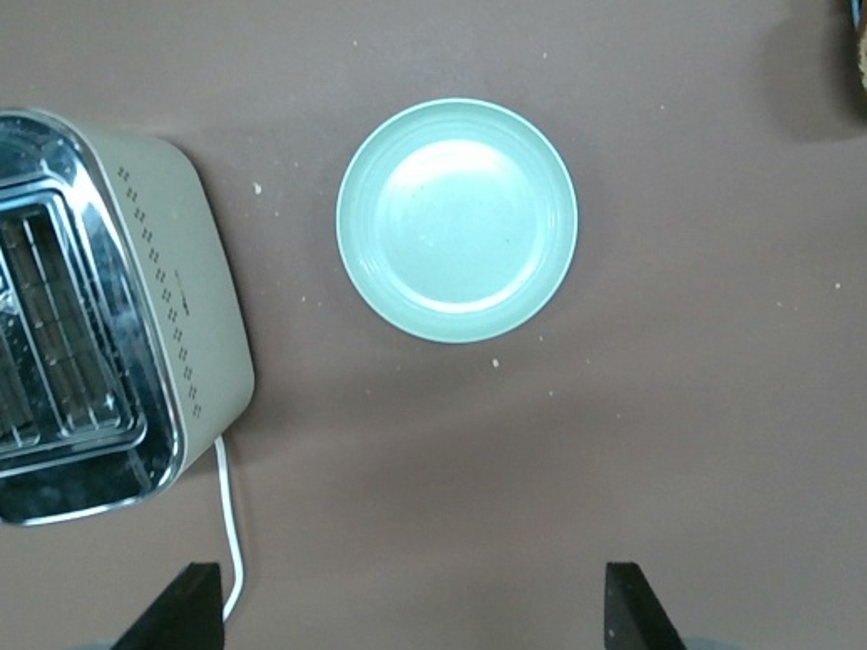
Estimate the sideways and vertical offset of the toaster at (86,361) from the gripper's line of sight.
231 mm left, then 20 mm up

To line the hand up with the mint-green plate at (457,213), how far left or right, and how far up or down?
10 mm right, then 127 mm up

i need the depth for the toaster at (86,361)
417 mm

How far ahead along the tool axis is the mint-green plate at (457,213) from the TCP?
397 mm

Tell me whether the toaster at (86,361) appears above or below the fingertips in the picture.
above

